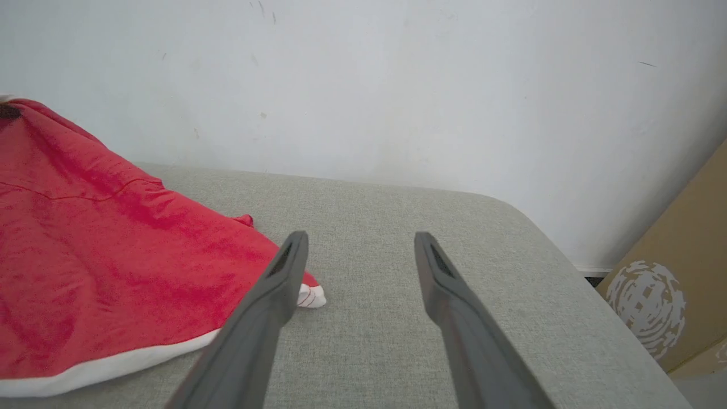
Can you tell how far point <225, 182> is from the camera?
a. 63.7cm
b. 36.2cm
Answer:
b
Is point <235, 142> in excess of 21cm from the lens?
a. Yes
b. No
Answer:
a
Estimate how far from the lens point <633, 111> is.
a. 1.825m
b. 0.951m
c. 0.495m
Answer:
c
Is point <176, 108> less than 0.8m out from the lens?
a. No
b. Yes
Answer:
b
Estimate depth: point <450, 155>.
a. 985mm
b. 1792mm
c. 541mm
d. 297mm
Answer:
c
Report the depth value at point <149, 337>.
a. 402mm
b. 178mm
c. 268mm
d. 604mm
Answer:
b
